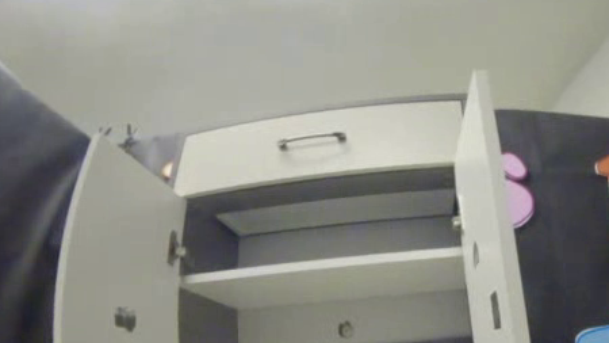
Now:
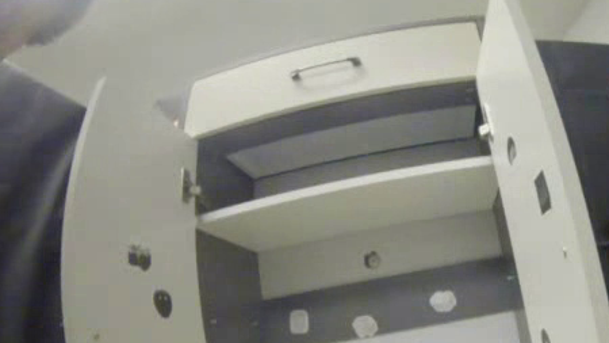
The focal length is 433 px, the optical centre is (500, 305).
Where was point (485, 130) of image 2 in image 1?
[457, 222]
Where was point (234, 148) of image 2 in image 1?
[222, 209]
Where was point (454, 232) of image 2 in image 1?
[424, 310]
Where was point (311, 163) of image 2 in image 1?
[296, 227]
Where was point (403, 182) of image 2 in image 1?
[376, 266]
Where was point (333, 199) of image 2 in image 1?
[310, 275]
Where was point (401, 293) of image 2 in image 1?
out of view
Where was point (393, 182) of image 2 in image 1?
[366, 265]
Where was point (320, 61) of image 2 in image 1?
[307, 133]
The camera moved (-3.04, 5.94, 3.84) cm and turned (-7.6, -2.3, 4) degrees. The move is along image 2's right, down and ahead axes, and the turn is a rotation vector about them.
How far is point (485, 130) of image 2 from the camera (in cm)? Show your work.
Match in image 1: (457, 222)
Lens distortion: too large to triangulate
Depth ≈ 56.3 cm
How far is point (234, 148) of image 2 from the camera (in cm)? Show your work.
Match in image 1: (222, 209)
Lens distortion: too large to triangulate
Depth ≈ 59.7 cm
